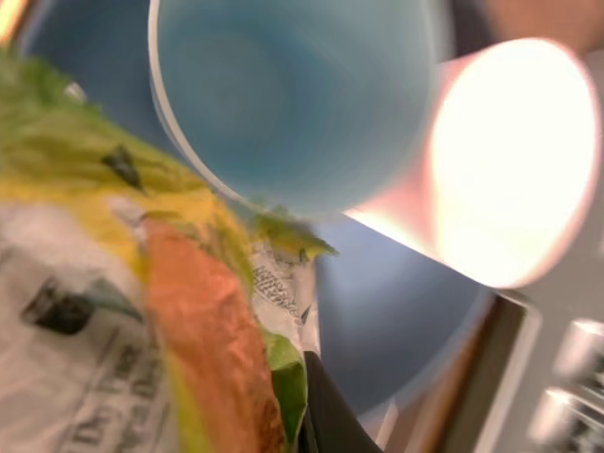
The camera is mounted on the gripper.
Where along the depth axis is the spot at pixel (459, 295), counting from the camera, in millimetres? The camera is 202 mm from the spot at pixel (459, 295).
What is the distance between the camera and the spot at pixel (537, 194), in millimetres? I'd estimate 147 mm.
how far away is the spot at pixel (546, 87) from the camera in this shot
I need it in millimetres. 136 mm from the camera.
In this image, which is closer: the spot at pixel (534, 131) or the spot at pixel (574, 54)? The spot at pixel (534, 131), by the look of it.
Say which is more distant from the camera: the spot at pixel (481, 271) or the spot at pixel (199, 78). I'd go with the spot at pixel (199, 78).
